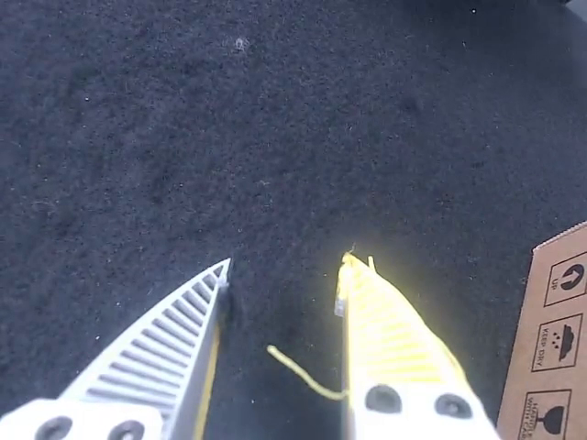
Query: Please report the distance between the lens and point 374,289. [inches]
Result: 4.6
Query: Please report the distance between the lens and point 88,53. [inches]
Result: 8.0
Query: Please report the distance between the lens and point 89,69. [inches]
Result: 7.8
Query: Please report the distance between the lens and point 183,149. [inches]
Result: 7.5
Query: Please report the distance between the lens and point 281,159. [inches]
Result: 7.8
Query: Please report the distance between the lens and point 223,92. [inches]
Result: 8.2
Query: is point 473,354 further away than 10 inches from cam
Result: no
